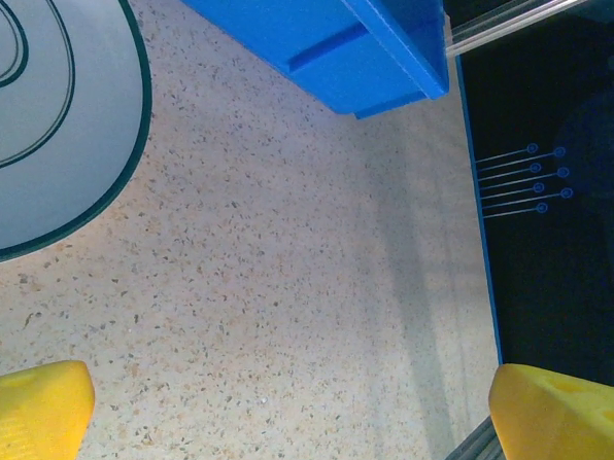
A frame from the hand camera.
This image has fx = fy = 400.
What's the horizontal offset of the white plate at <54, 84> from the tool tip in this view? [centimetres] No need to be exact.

11 centimetres left

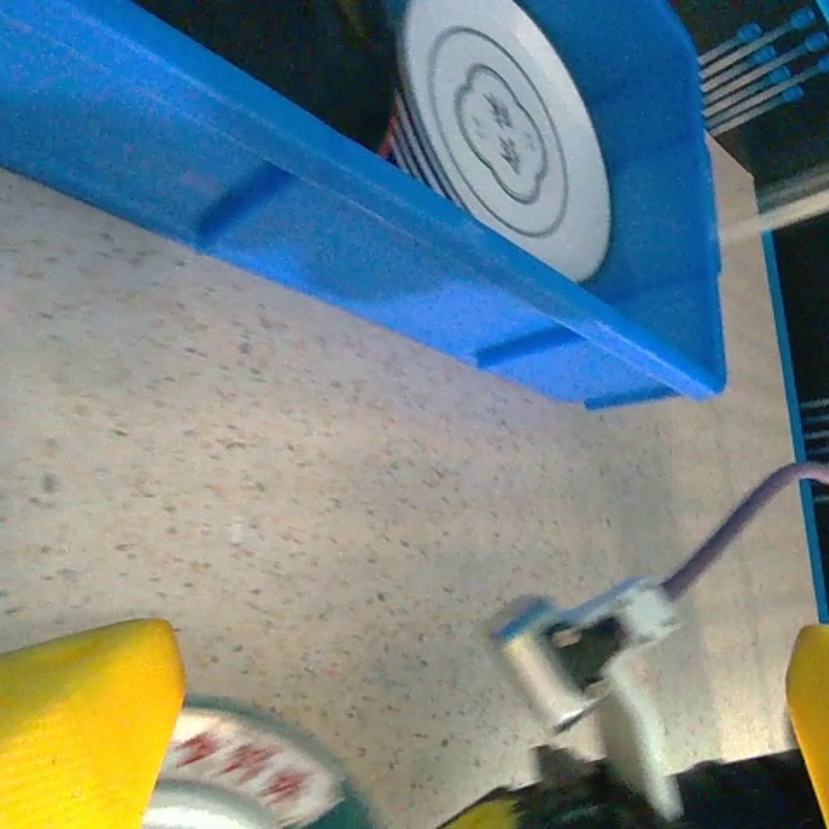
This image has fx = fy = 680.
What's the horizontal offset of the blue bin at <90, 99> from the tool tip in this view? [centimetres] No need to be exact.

10 centimetres left

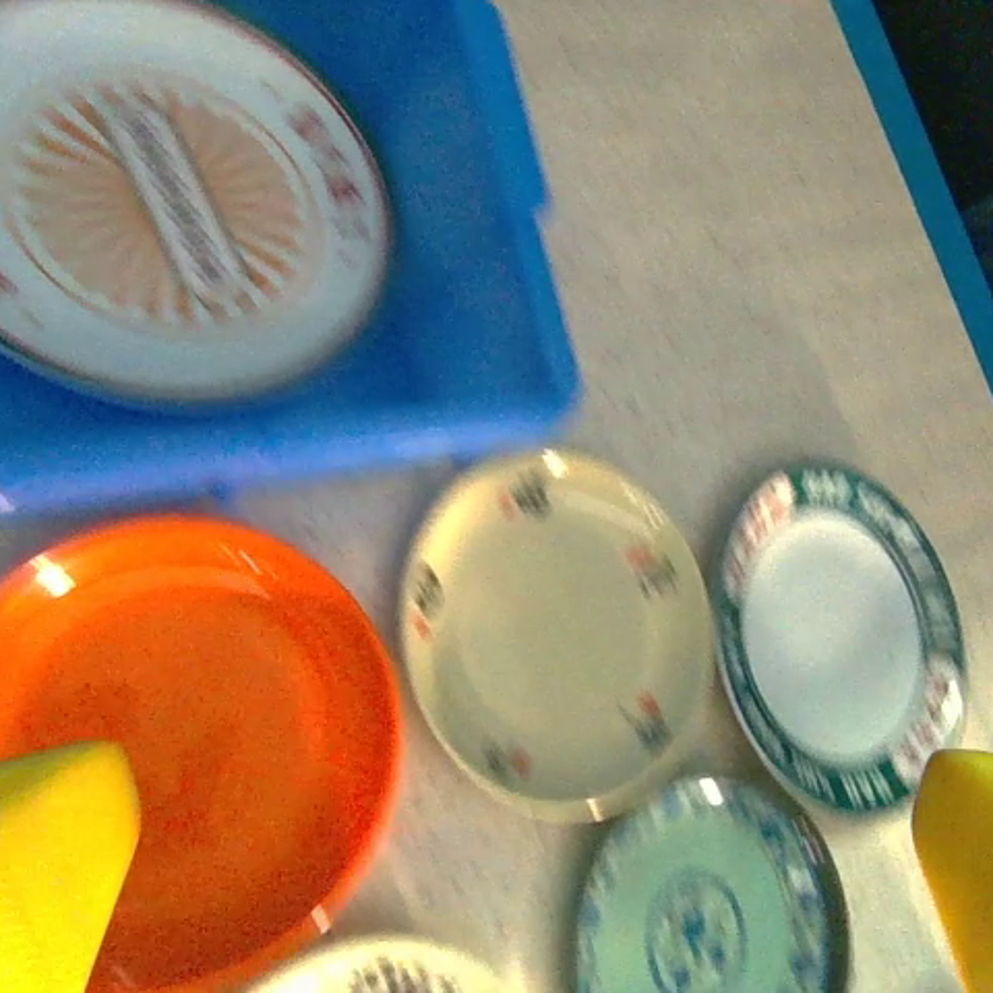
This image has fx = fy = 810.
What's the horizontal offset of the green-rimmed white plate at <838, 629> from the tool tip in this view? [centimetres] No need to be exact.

17 centimetres right

